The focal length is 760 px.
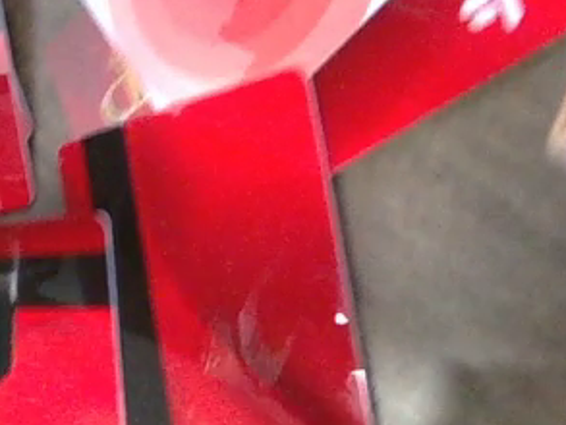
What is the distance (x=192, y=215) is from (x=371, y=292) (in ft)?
0.109

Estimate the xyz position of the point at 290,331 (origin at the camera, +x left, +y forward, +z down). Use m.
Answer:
(-0.001, 0.121, 0.019)

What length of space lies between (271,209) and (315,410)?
32 millimetres

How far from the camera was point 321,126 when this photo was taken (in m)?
0.118

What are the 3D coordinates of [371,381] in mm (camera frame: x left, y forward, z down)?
(-13, 116, 25)

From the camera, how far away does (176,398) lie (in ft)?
0.429

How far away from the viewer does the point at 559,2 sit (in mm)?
103

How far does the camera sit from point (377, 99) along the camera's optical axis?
0.375 feet

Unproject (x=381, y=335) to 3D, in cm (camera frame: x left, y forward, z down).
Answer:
(-1.4, 11.6, 1.8)

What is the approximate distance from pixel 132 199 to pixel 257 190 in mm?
26

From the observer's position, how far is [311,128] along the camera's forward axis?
0.390 ft

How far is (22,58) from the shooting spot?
6.01 inches

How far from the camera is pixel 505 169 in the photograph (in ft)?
0.353

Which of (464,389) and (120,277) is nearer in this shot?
(464,389)

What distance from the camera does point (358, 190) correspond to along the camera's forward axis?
11.7 centimetres

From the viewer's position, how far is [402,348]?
0.114m

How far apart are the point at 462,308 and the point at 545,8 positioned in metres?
0.041

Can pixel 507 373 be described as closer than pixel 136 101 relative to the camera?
Yes

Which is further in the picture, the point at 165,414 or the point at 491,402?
the point at 165,414

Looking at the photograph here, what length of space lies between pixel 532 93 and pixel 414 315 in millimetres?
34
